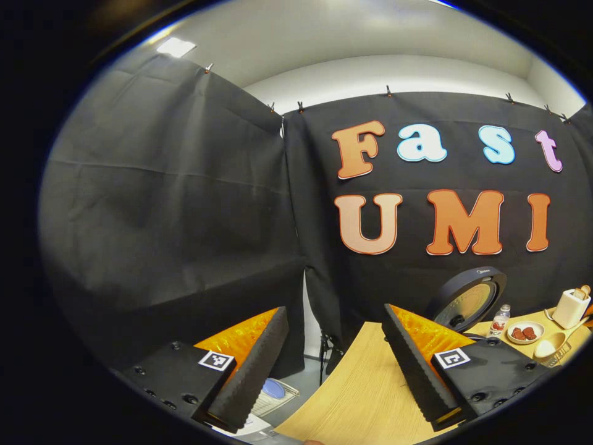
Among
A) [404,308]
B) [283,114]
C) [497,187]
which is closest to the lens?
[497,187]

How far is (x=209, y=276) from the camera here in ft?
1.77

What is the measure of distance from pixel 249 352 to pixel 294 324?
1.08m

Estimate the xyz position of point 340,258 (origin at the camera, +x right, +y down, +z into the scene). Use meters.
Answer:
(0.227, 0.218, 1.007)

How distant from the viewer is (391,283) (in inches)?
31.60

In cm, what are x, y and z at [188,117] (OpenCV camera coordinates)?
(-39.2, -39.8, 51.5)

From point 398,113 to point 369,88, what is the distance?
1.102ft

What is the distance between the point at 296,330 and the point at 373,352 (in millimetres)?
575

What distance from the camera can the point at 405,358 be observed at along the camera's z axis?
0.07 m

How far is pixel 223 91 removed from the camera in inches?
26.01

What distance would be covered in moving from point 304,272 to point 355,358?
0.60 meters

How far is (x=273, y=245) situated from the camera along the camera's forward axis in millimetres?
853

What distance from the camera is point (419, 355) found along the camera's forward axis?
0.06 metres

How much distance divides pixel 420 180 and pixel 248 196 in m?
0.74

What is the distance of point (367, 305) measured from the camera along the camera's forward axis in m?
0.90

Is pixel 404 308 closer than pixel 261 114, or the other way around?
pixel 404 308

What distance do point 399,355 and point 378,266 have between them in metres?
0.84

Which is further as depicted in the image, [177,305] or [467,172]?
[467,172]

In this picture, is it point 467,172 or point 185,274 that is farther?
point 467,172

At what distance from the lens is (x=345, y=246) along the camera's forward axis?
96.0cm

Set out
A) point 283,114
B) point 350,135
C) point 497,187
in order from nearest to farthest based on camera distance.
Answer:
point 497,187
point 350,135
point 283,114

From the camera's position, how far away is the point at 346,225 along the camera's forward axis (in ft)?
3.09

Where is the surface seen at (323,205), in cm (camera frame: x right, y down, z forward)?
(14.6, -10.4, 104.5)
